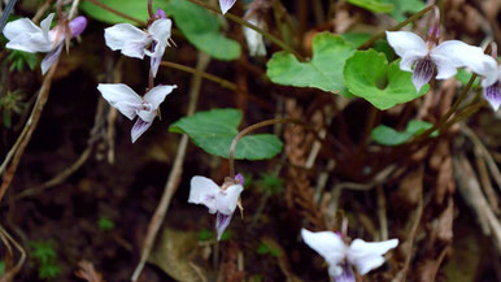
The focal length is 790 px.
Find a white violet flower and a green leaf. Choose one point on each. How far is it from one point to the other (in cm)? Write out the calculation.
White violet flower: pixel (431, 56), depth ≈ 13.7 cm
Green leaf: pixel (225, 133), depth ≈ 15.1 cm
Difference in the image plane ≈ 4.1 cm
Depth difference = 15.1 − 13.7 = 1.4 cm
Total distance = √(difference in the image plane² + depth difference²) = √(4.1² + 1.4²) = 4.3 cm
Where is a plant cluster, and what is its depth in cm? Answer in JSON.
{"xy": [300, 64], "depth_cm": 15.5}
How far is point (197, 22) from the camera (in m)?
0.174
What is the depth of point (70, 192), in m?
0.175
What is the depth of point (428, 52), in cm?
13.7
